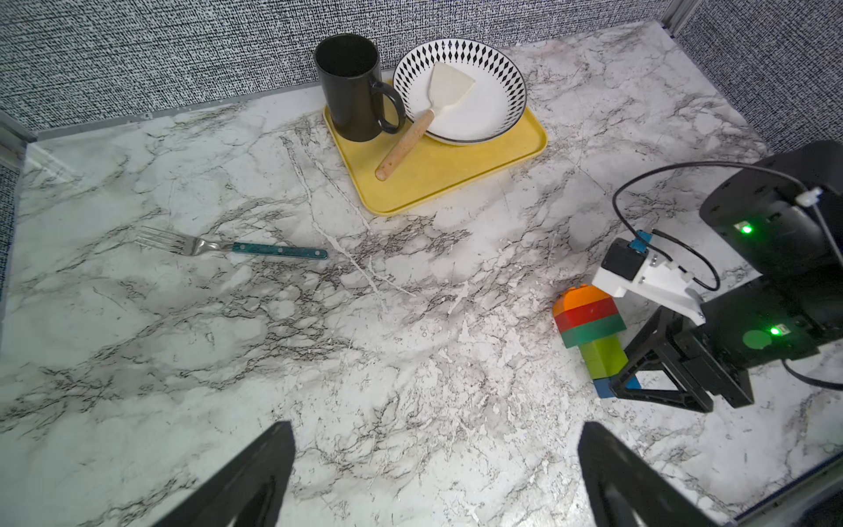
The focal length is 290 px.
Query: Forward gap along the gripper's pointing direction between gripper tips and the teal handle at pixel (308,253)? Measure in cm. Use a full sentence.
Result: The along-axis distance from the fingertips to the teal handle at pixel (308,253) works out to 27.3 centimetres.
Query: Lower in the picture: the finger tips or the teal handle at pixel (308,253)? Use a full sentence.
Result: In the picture, the finger tips appear lower than the teal handle at pixel (308,253).
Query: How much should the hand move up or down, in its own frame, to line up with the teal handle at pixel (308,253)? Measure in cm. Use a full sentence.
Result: In the gripper frame, the vertical correction needed to align with the teal handle at pixel (308,253) is 6.1 centimetres down.
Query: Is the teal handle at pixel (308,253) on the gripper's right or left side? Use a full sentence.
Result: From the hand's current position, the teal handle at pixel (308,253) is to the left.
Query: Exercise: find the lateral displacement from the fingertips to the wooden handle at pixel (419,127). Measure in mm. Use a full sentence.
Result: To be in line with the wooden handle at pixel (419,127), the fingertips should slide 13 millimetres left.
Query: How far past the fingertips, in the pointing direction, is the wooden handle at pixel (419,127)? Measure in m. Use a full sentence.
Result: The approach-axis offset between the TCP and the wooden handle at pixel (419,127) is 0.347 metres.
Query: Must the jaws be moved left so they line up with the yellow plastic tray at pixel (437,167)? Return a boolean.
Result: False
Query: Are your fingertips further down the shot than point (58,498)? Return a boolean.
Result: False.
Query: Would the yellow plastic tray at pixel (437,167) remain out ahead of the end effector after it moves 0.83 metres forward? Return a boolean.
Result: False
